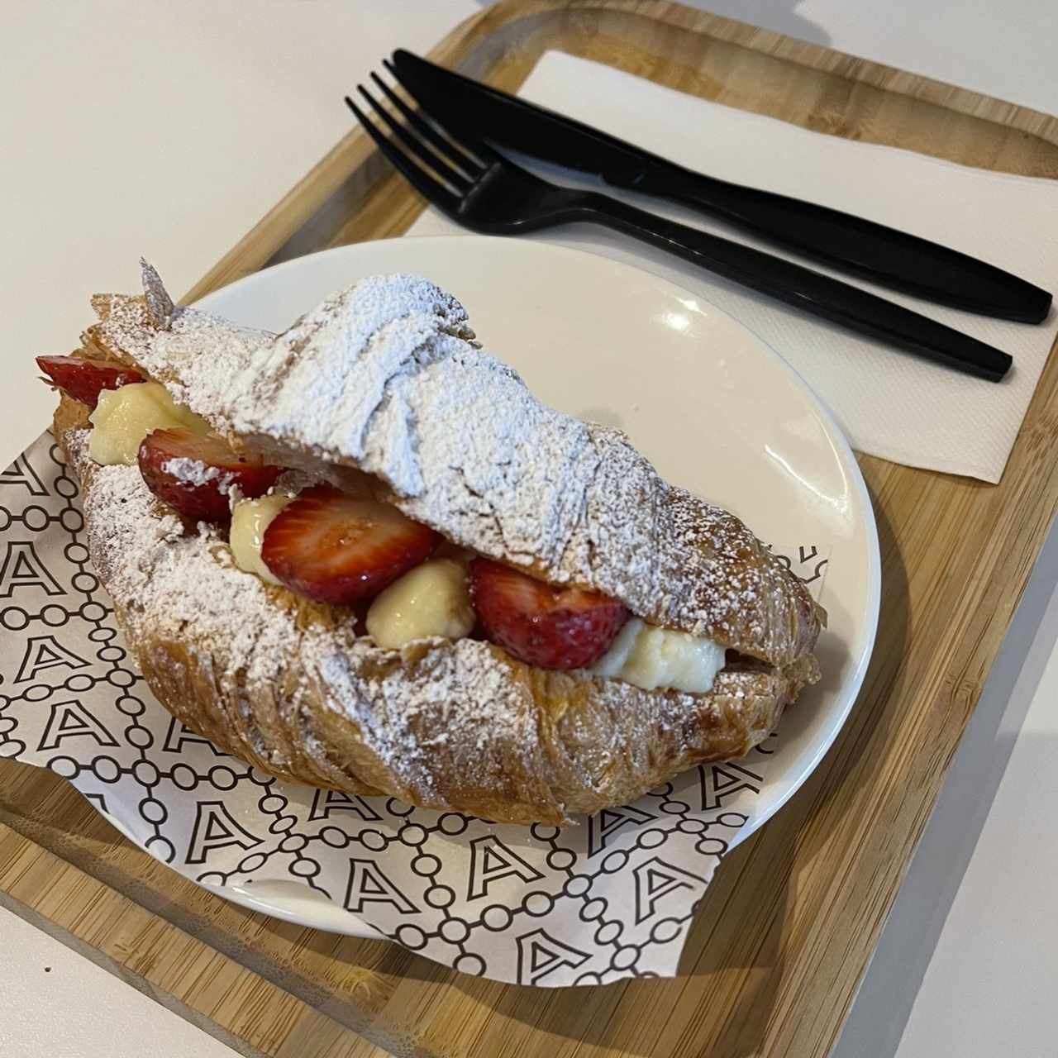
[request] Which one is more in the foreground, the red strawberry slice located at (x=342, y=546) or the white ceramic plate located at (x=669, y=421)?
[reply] the red strawberry slice
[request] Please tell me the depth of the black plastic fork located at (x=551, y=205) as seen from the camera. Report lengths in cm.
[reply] 44cm
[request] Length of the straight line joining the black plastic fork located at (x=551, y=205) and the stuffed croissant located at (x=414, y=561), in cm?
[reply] 16cm
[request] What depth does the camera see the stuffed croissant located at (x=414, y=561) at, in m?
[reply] 0.31m
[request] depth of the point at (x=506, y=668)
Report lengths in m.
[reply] 0.31m
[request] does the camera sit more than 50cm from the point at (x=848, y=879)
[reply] no
